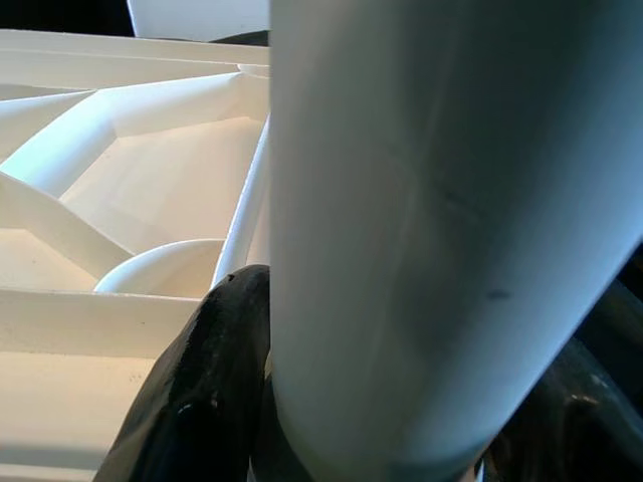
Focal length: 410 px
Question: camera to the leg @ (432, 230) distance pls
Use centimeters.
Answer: 5.0 cm

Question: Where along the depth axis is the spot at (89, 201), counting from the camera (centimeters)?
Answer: 18.3 cm

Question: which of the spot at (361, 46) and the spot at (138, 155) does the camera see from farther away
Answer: the spot at (138, 155)

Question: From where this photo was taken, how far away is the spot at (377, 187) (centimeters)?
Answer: 5.2 cm

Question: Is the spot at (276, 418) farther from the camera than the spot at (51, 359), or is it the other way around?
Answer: the spot at (51, 359)

